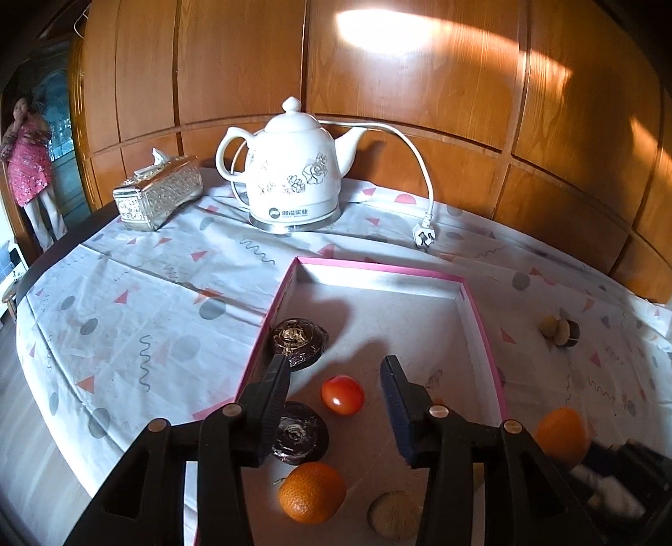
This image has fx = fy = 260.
(1) Estimate how far from the lens the point at <411, 164> is. Report lengths in centimetres.
Solution: 41.3 cm
(2) Out of the point at <228, 291> and the point at <313, 418>, which one is the farther away?
Solution: The point at <228, 291>
(3) Work out how far the point at <155, 243> is from the camera's viewpoint. Report lengths in centimetres.
Solution: 35.0 cm
